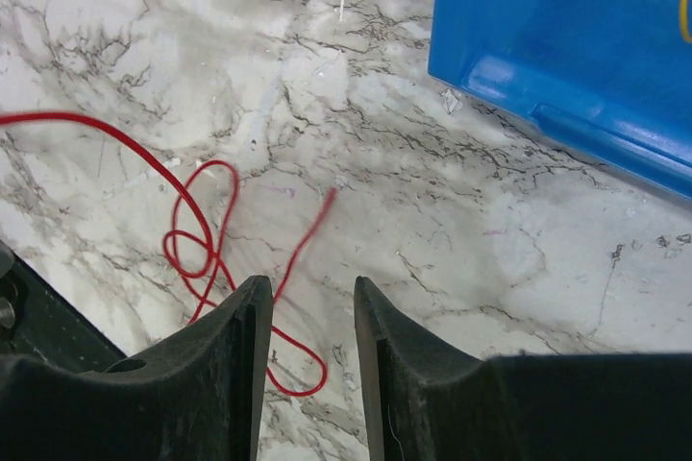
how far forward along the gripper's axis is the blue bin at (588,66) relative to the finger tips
7.9 cm
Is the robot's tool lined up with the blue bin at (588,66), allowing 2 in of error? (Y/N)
N
